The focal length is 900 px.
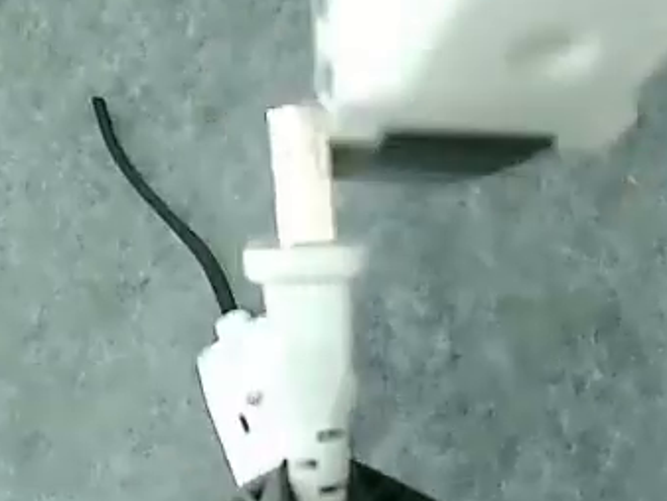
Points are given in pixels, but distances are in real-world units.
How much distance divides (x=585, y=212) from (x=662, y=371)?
4.4 cm

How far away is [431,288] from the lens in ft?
0.755

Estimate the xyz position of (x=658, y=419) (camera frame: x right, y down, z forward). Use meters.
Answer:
(0.075, 0.039, 0.202)

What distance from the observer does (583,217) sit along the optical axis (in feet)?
0.729

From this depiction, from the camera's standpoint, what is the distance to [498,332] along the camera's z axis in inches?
8.71

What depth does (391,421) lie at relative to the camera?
224 mm

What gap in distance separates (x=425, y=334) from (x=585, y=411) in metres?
0.044

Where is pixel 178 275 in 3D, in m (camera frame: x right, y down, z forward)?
(-0.044, 0.007, 0.258)

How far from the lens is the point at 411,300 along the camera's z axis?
23.1 cm

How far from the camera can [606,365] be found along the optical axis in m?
0.210

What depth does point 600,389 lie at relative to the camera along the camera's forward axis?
0.209m

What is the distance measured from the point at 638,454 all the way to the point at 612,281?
1.67 inches

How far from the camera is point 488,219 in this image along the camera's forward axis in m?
0.230

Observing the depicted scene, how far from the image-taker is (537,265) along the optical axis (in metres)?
0.223

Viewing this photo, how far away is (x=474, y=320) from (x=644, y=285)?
42mm

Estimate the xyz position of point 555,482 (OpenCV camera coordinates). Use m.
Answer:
(0.052, 0.054, 0.205)
